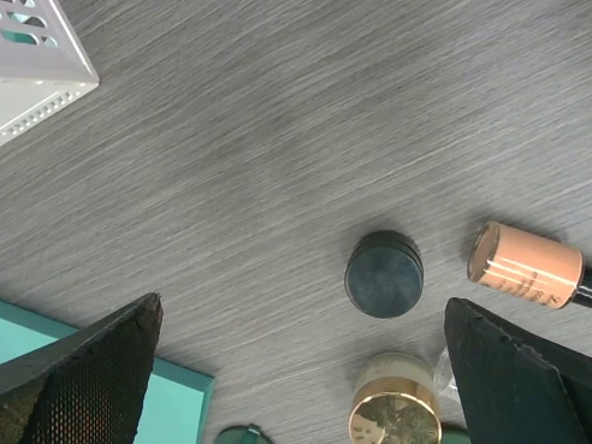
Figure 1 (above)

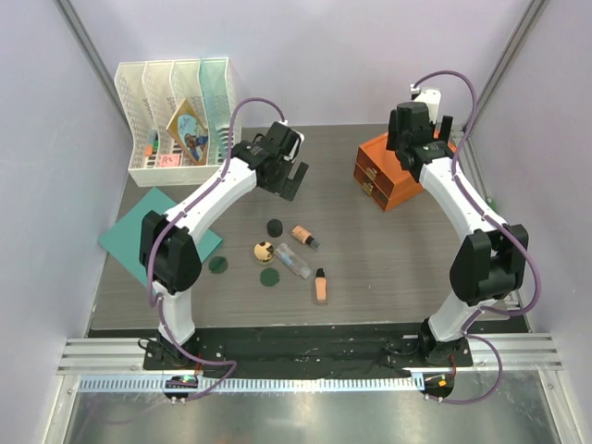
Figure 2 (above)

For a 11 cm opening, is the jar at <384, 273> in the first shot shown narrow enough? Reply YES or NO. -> YES.
